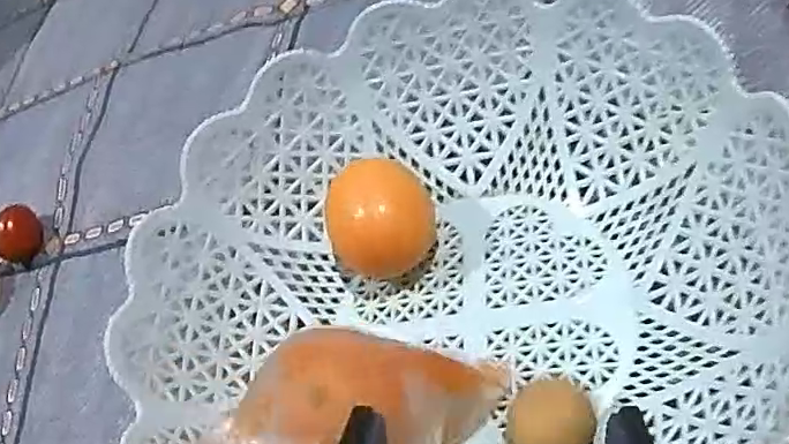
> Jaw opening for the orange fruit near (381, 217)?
3.8 centimetres
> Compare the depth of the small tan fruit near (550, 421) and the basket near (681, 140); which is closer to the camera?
the small tan fruit
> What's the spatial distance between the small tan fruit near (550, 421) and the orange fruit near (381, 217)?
8.7 centimetres
